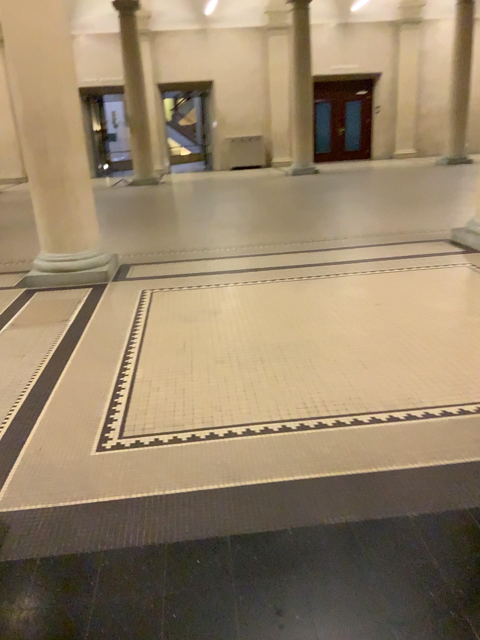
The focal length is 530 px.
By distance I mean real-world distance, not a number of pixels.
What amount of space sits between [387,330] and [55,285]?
2.95 metres

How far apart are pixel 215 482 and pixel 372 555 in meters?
0.64

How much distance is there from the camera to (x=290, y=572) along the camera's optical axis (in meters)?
1.57

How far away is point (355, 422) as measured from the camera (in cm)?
234

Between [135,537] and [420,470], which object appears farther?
[420,470]

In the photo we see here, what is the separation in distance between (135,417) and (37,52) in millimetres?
3345

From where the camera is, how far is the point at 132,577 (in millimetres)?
1580

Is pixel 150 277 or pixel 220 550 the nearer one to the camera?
pixel 220 550

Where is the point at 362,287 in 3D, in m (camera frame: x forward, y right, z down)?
(4.28, 0.99, -0.20)

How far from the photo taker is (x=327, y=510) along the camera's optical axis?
5.91 feet

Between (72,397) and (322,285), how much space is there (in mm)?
2399

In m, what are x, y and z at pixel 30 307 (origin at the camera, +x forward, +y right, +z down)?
(4.20, -1.65, -0.04)

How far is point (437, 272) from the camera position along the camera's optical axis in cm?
455

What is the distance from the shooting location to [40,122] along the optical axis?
14.7 ft

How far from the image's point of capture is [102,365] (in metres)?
3.08

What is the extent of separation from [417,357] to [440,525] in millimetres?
1368

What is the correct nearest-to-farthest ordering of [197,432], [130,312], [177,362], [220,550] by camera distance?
[220,550], [197,432], [177,362], [130,312]

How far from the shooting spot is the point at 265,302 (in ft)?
13.2

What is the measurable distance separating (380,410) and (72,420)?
1.43m

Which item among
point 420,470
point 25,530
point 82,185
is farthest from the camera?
point 82,185

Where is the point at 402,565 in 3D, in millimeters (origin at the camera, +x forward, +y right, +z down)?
(1570, 483, 744)

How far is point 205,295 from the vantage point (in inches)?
169
